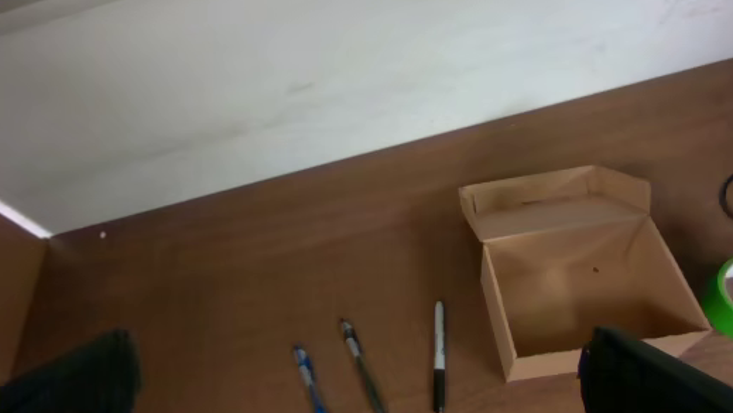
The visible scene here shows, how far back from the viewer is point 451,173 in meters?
0.724

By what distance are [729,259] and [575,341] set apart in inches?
7.79

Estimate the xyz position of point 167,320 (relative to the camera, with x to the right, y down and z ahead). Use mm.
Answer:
(-292, 166, 679)

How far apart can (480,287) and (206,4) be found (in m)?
0.490

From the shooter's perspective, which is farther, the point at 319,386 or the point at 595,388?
the point at 319,386

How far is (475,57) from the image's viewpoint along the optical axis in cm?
65.2

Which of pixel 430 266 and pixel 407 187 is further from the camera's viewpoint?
pixel 407 187

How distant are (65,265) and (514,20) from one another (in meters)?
0.808

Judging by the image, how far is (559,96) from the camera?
74.9 cm

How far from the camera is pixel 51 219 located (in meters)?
0.776

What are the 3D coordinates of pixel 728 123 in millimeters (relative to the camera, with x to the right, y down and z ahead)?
(545, -125, 678)

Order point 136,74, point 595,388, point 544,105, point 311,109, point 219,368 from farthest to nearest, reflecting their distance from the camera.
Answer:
1. point 544,105
2. point 311,109
3. point 219,368
4. point 136,74
5. point 595,388

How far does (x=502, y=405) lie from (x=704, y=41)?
0.636m

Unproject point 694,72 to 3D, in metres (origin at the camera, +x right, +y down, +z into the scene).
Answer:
(0.542, -0.221, 0.741)

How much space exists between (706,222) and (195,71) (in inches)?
27.73

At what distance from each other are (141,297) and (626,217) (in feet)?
2.238

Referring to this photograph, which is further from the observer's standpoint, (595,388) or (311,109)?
(311,109)

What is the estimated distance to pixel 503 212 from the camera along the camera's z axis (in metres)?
0.640

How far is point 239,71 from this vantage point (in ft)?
1.980

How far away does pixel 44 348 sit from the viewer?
69.2 cm

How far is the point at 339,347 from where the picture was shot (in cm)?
60.9

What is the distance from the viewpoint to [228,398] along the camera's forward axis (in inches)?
23.63

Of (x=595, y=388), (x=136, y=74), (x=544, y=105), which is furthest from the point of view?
(x=544, y=105)
